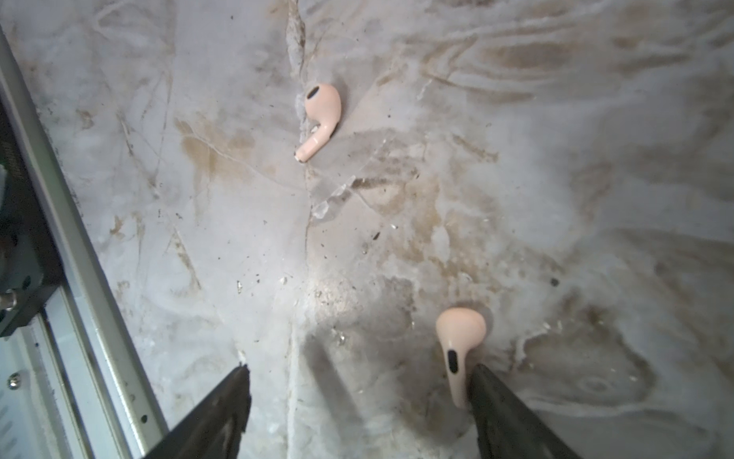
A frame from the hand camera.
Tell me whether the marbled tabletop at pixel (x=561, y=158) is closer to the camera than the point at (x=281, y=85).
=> Yes
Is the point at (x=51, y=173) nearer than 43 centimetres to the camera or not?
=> Yes
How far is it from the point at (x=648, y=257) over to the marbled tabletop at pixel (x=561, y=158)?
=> Looks like 39 millimetres.
